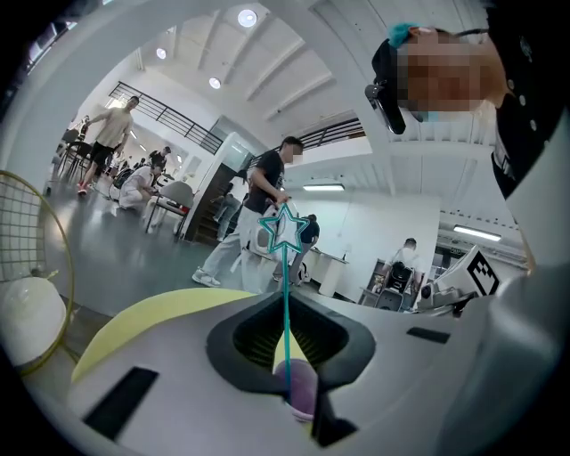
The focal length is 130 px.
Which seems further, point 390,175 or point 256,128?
point 256,128

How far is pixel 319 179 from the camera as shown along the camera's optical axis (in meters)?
3.332

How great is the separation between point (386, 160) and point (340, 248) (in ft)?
6.059

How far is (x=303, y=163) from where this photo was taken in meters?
2.623

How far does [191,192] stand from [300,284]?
2.404 m

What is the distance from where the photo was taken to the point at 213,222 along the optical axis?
2.489 meters

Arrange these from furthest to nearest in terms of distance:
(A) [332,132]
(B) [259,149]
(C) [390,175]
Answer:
(B) [259,149], (A) [332,132], (C) [390,175]

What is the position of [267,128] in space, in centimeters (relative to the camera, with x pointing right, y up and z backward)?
(-92.2, 505.9, -587.6)

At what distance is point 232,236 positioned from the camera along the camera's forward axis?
1099mm

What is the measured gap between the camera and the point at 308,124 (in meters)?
4.990

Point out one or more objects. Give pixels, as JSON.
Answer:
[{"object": "star stick", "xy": [286, 294]}]

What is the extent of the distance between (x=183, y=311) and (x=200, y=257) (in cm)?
164.1

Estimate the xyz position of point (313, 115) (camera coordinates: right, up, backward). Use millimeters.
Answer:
(1107, 4615, -4481)

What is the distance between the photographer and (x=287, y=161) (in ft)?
3.701

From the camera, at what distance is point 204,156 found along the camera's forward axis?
454.2 cm

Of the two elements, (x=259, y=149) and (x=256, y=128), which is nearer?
(x=256, y=128)

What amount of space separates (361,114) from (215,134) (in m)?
7.108

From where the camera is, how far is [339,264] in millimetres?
2254
